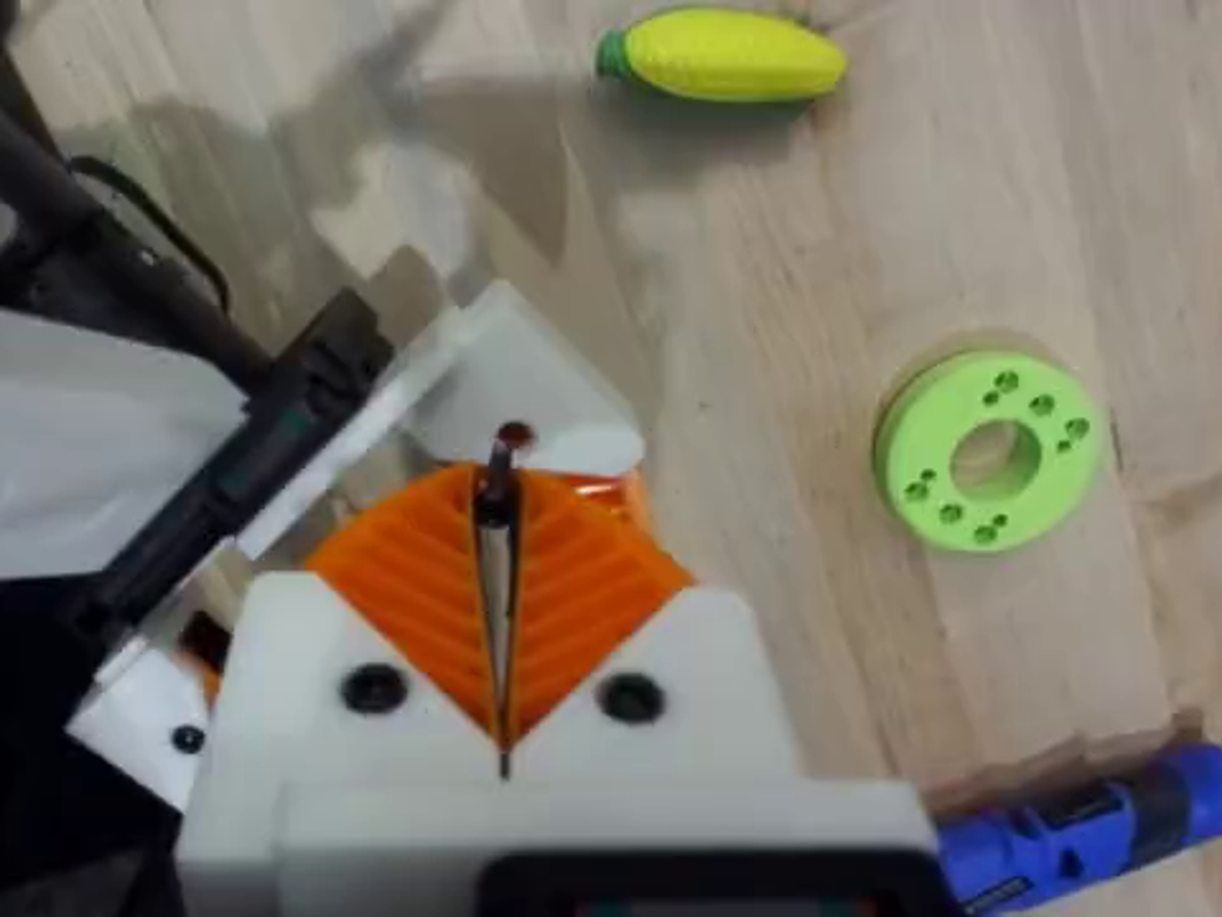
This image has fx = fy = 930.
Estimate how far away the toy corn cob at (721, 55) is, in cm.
34.6
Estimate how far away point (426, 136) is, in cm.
37.7
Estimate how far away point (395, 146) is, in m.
0.379
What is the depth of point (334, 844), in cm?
9.9
